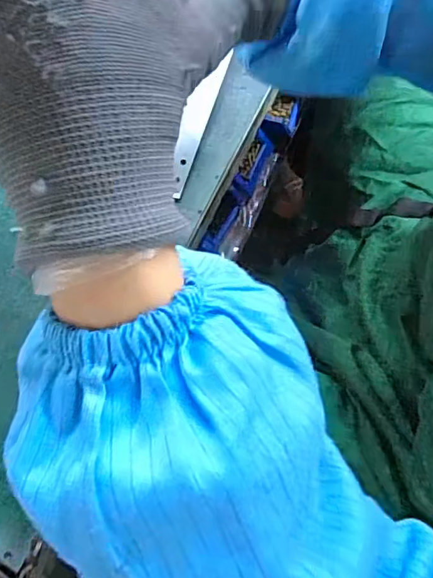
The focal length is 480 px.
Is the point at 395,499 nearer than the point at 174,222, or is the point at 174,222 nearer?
the point at 174,222

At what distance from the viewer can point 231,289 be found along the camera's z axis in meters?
0.18

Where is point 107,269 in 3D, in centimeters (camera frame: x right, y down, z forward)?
(-3.2, -0.6, 13.8)

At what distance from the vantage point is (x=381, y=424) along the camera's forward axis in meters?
0.39

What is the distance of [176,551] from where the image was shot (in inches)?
5.73

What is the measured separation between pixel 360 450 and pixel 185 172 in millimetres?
238

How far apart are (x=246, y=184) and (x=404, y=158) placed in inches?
12.49

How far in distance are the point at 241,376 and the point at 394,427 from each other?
27.2 centimetres

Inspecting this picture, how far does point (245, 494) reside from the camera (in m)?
0.14

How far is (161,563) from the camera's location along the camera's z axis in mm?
145

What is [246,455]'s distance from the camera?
14.4 cm

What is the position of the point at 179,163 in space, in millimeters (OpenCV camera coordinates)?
(-32, -108, 396)

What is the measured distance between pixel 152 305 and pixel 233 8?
18.4cm

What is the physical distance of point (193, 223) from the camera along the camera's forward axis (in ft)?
1.29

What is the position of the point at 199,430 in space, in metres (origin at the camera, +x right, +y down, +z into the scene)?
(-0.006, 0.035, 0.142)

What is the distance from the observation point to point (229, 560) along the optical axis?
14.9 centimetres

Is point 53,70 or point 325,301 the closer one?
point 53,70

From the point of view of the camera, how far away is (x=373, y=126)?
545 millimetres

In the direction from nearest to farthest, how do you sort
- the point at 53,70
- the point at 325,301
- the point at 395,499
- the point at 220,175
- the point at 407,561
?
1. the point at 53,70
2. the point at 407,561
3. the point at 395,499
4. the point at 220,175
5. the point at 325,301

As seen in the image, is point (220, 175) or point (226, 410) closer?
point (226, 410)

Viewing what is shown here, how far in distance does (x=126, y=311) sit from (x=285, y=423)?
0.06 m

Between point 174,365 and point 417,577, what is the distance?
0.11m

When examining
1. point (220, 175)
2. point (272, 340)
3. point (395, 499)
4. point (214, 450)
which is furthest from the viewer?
point (220, 175)
